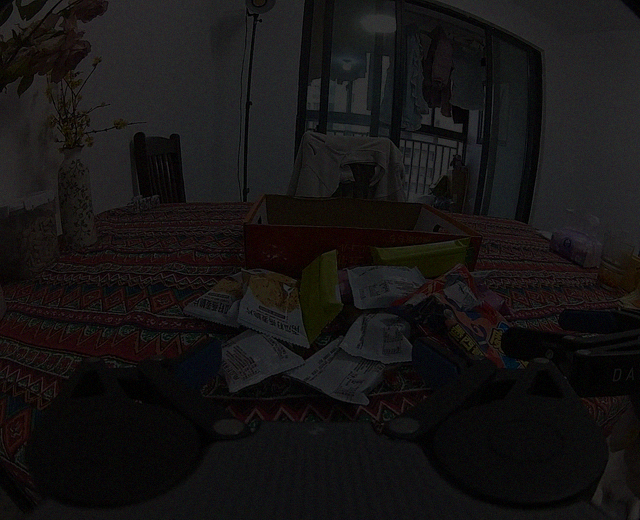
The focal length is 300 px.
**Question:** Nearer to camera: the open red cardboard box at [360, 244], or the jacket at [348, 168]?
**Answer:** the open red cardboard box

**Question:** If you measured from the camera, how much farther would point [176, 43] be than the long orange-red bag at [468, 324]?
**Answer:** 739 millimeters

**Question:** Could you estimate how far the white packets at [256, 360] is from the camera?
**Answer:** 196 millimeters

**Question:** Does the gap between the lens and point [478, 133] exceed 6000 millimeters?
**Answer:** no

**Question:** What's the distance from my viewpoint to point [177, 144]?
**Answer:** 1125 millimeters

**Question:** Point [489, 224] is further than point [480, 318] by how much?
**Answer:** 573 millimeters

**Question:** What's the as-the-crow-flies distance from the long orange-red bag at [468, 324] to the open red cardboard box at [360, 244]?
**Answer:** 179 millimeters

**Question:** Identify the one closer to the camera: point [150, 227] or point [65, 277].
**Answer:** point [65, 277]

